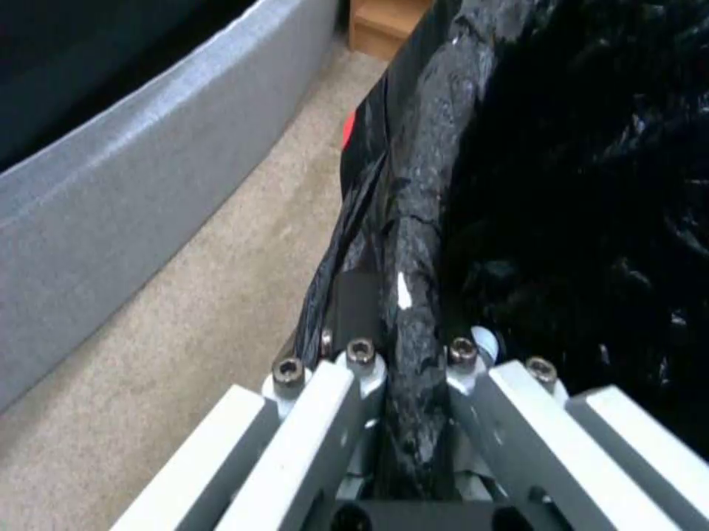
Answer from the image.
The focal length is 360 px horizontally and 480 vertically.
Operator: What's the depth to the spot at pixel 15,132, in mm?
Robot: About 345 millimetres.
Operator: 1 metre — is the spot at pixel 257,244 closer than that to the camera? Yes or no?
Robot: Yes.
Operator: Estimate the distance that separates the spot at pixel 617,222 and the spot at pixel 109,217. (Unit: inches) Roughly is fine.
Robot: About 19 inches.
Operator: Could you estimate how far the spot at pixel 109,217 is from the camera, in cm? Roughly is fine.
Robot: About 42 centimetres.
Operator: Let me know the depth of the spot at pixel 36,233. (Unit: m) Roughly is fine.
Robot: About 0.36 metres.
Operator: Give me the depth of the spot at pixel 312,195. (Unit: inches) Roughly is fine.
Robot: About 25 inches.
